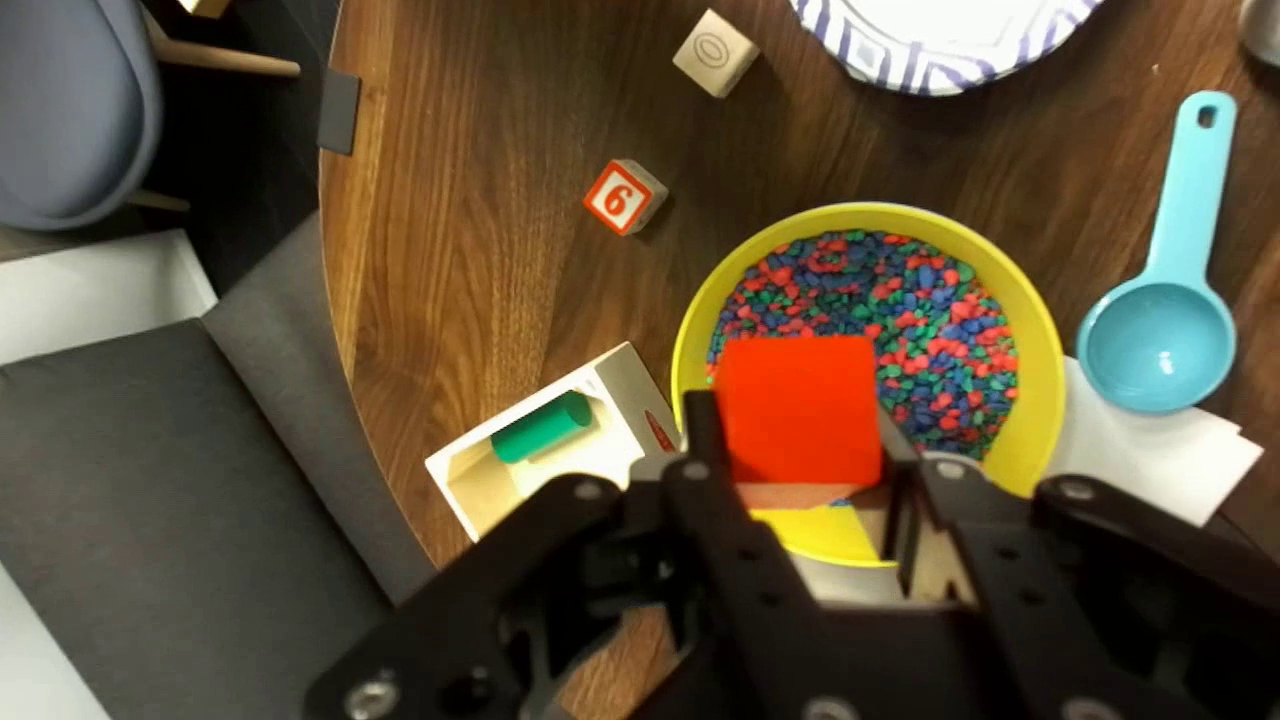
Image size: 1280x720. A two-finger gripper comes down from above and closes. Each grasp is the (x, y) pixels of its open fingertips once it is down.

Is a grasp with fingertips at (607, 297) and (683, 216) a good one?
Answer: No

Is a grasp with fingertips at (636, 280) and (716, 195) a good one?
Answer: No

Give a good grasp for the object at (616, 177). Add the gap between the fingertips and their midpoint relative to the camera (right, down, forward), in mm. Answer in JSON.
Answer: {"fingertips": [[597, 167], [668, 225]], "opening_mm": 53, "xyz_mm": [-7, -96, 420]}

